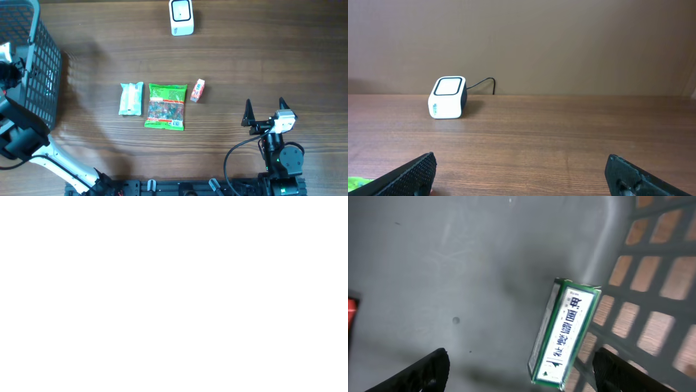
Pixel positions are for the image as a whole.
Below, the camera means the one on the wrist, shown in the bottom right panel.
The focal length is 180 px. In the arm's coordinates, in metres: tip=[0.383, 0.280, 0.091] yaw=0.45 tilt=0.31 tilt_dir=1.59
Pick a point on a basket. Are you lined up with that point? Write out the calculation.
Basket: pixel (430, 261)
Going straight down, the gripper lands at: (511, 317)
Offset right in the image ≈ -0.067 m
Offset up in the image ≈ 0.051 m
Image right, in the arm's axes = (cos(yaw), sin(yaw)) = (cos(0.45), sin(0.45)) = (0.900, 0.435)
Image up, in the arm's axes = (-sin(yaw), cos(yaw)) = (-0.435, 0.900)
Move = offset right × image right + offset up × image up = -0.067 × (0.900, 0.435) + 0.051 × (-0.435, 0.900) = (-0.082, 0.017) m
New position = tip + move = (0.383, 0.280) + (-0.082, 0.017) = (0.301, 0.297) m
Length of the move = √((-0.082)² + 0.017²) = 0.084 m
Lined up (within 0.02 m)? 0.084 ≥ 0.02, so no
